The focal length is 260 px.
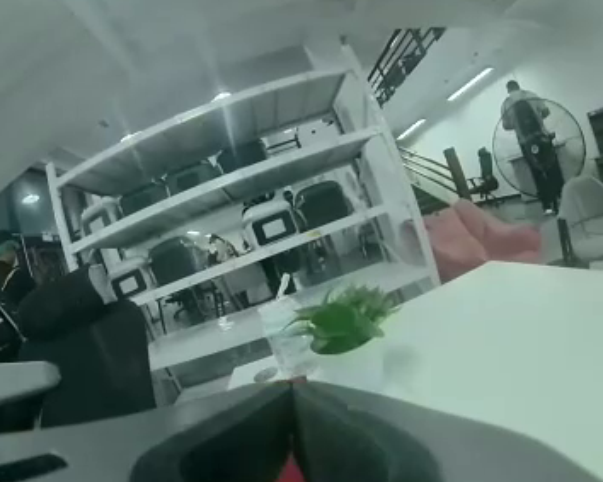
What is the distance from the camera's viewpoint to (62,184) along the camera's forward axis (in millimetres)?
1158

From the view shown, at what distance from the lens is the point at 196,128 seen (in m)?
1.380

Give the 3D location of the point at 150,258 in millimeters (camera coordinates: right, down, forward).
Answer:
(-867, 91, 1346)

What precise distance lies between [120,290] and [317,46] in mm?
2405

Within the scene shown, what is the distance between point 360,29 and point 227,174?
1883 millimetres

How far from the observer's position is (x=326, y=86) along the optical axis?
4.770 ft

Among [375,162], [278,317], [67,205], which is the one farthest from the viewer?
[67,205]

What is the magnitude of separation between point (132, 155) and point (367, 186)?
5.160 feet

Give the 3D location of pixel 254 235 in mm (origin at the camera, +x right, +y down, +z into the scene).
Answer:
(-253, -29, 1378)

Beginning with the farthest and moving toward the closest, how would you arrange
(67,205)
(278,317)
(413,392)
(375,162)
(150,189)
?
1. (67,205)
2. (375,162)
3. (150,189)
4. (278,317)
5. (413,392)

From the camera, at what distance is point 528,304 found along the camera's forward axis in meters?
0.394

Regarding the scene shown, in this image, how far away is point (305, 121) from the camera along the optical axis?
75.48 inches

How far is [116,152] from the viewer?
1.197 m

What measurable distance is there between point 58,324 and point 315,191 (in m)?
1.269

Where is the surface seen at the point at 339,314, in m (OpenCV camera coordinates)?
(0.049, 0.093, 0.317)

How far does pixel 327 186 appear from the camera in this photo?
142.4 centimetres

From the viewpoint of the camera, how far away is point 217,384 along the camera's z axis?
1.752 metres

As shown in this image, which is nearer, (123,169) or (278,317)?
(278,317)

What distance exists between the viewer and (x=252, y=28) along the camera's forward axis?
5.787 ft

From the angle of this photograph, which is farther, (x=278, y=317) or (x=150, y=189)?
(x=150, y=189)

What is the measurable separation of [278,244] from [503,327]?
1024 mm

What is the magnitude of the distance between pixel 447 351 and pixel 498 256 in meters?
1.583

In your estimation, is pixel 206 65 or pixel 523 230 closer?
pixel 523 230
